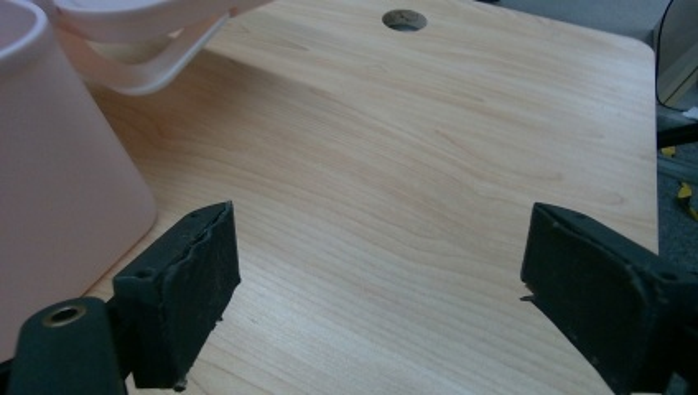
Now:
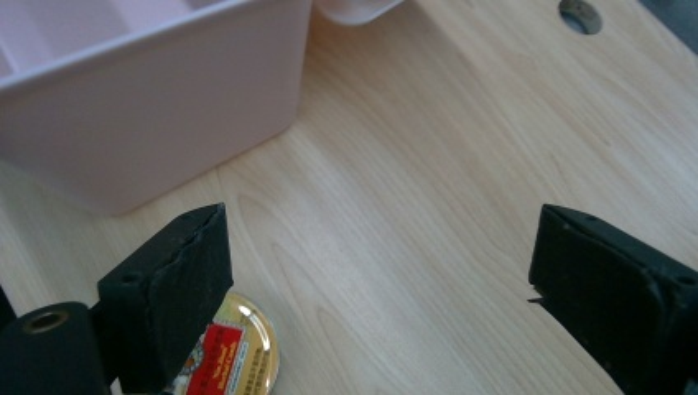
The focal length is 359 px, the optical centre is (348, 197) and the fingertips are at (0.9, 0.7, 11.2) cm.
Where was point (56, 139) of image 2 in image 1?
out of view
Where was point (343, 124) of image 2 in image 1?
[215, 195]
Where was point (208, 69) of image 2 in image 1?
out of view
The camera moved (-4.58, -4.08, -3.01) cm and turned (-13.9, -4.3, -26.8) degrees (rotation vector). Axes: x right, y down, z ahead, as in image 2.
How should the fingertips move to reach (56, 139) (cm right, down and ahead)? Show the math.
In image 1: out of view, so can't triangulate
Depth by eye ≈ 13.5 cm
Right of the camera = (x - centre x) × depth / focal length = (56 - 348) × 13.5 / 359 = -11.0 cm
Down from the camera = (y - centre y) × depth / focal length = (139 - 197) × 13.5 / 359 = -2.2 cm
From the fingertips = (right, down, depth) - fingertips = (-11.0, -2.2, 13.5) - (0.9, 0.7, 11.2) = (-11.9, -2.9, 2.3) cm
Between the fingers? no
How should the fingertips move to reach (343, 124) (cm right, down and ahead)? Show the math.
In image 1: (215, 195)
Lens distortion: small
Without the rotation = (215, 195) rotated by (13.9, 4.3, 26.8) degrees = (274, 54)
Disparity in y = 54 - 124 = -70 px
Pixels from centre = 54 - 197 = -143 px
Depth = (focal length × move down - pixels from centre × move ahead) / disparity = (359 × (-4.08) - (-143) × (-3.01)) / (-70) = (-1464.72 - 430.43) / (-70) = -1895.15 / (-70) = 27.1 cm
Right of the camera = (x - centre x) × depth / focal length = (343 - 348) × 27.1 / 359 = -0.4 cm
Down from the camera = (y - centre y) × depth / focal length = (124 - 197) × 27.1 / 359 = -5.5 cm
From the fingertips = (right, down, depth) - fingertips = (-0.4, -5.5, 27.1) - (0.9, 0.7, 11.2) = (-1.3, -6.2, 15.9) cm
Between the fingers? no
